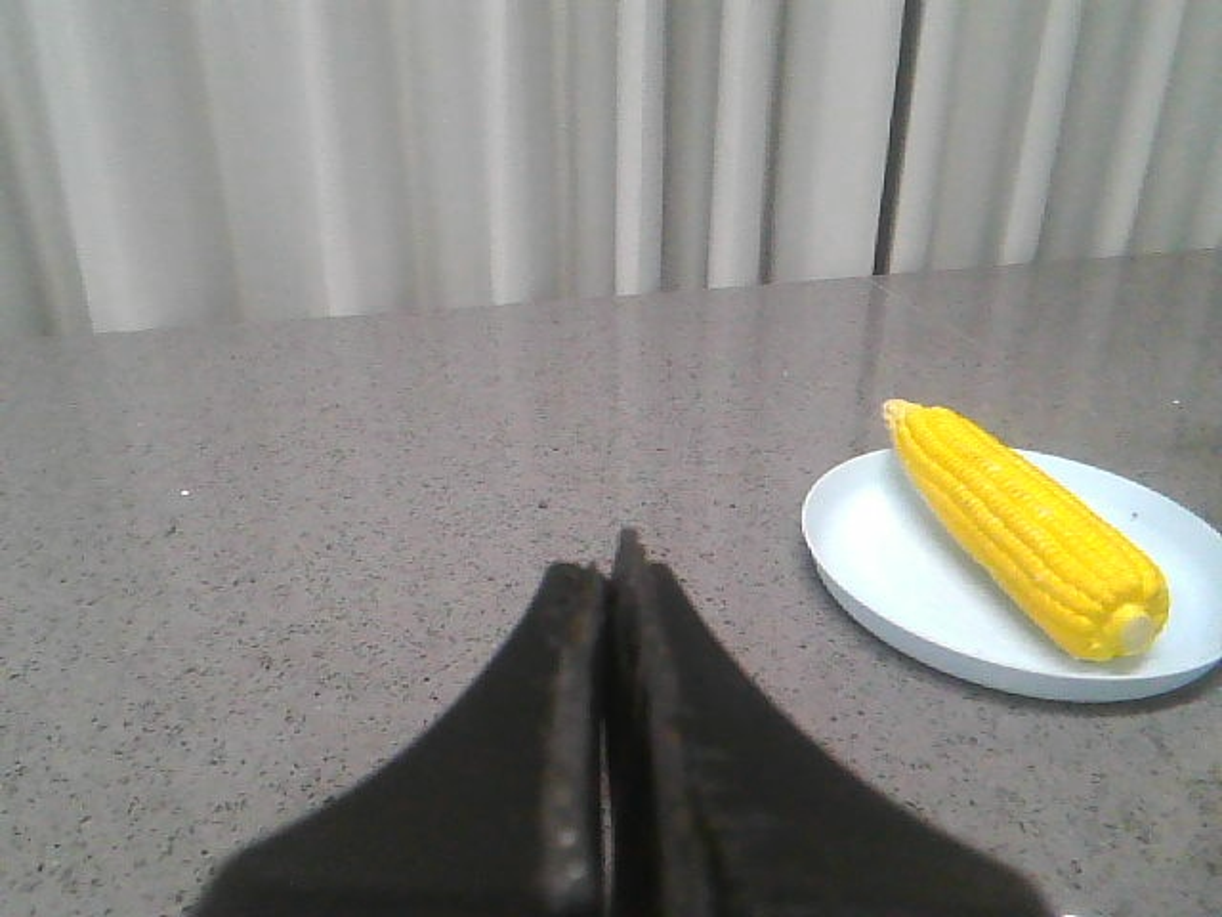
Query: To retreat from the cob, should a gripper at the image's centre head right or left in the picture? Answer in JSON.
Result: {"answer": "left"}
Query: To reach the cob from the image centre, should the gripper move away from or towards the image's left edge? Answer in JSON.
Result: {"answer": "away from"}
